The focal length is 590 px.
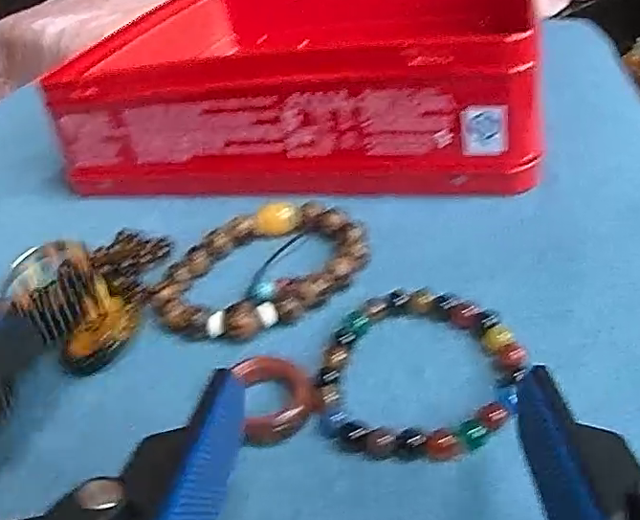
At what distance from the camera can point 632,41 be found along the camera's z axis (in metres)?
1.629

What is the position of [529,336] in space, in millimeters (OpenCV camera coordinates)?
(64, 24, 172)

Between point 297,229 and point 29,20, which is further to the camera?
point 29,20

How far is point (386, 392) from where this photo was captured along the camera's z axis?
167mm

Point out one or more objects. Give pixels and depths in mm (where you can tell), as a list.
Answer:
- red crate [304,92]: 230 mm
- multicolored bead bracelet [424,374]
- brown bead bracelet [261,283]
- small red ring [275,394]

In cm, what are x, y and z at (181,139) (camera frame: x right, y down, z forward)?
(-6.5, -5.5, 26.3)

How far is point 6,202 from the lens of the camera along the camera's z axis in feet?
1.065

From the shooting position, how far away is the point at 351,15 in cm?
42.4

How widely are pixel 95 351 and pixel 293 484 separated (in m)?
0.088

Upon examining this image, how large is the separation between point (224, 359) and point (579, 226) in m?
0.139

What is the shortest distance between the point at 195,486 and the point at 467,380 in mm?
101

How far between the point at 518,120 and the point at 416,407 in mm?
120

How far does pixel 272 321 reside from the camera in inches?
7.60

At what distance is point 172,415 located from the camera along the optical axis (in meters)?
0.173

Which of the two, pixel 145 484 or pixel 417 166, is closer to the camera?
pixel 145 484

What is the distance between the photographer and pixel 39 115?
1.497ft

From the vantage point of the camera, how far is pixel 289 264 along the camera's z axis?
0.224 m

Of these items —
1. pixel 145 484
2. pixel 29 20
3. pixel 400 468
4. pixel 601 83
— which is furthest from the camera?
pixel 29 20
